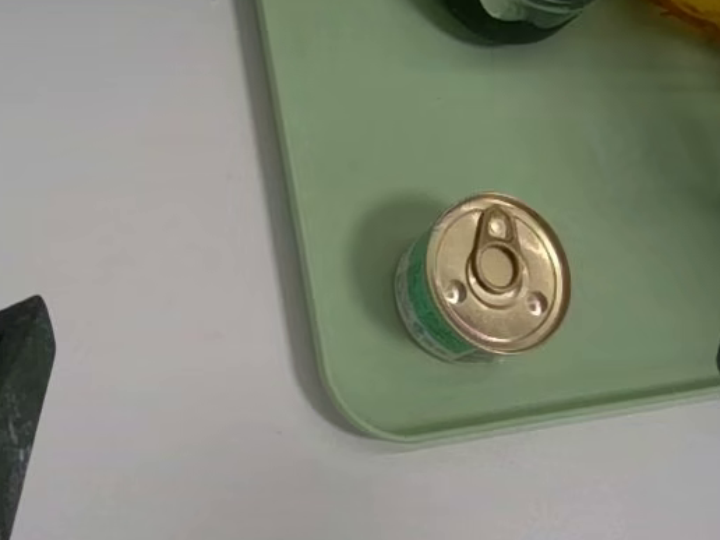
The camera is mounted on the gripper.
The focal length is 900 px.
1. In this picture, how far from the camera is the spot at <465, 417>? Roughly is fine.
The spot at <465, 417> sits 38 cm from the camera.
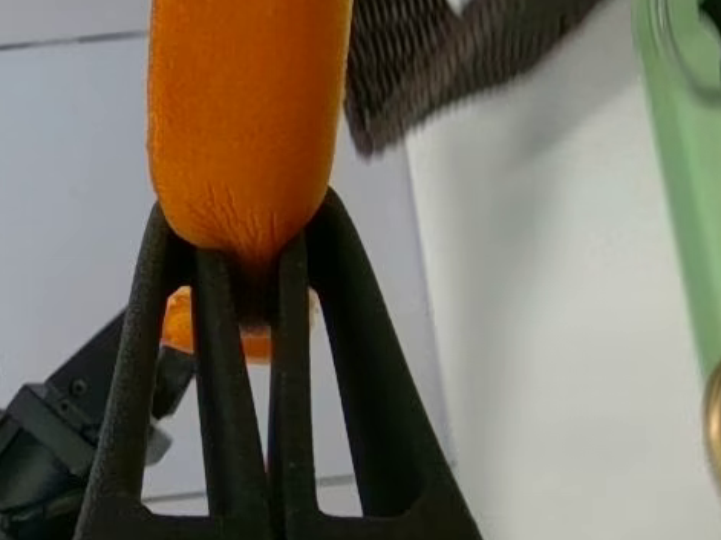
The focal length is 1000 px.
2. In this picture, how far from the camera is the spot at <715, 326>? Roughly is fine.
The spot at <715, 326> sits 45 cm from the camera.
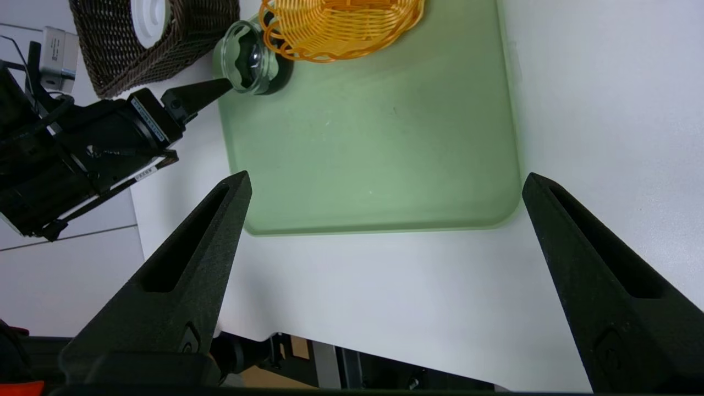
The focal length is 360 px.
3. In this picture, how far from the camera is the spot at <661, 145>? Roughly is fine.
The spot at <661, 145> sits 22 cm from the camera.
